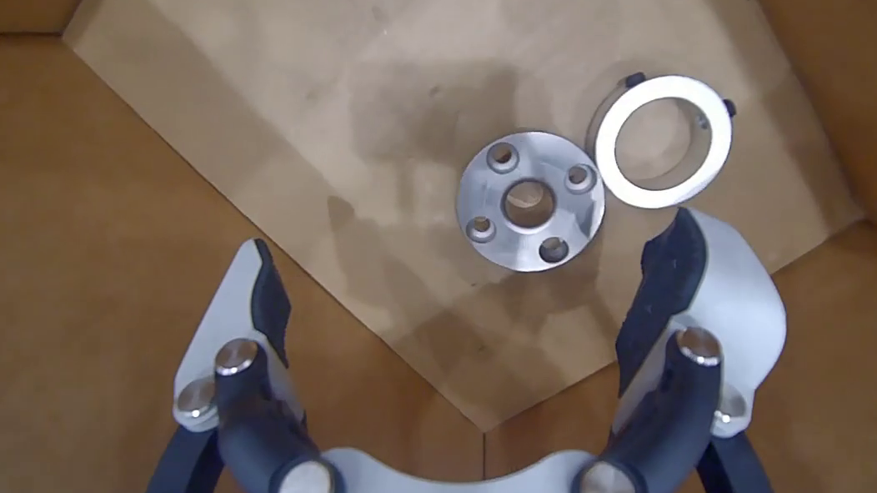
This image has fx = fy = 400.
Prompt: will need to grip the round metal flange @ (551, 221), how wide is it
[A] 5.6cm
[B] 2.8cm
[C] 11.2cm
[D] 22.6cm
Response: A

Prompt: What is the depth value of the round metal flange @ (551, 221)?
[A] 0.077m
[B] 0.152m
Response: B

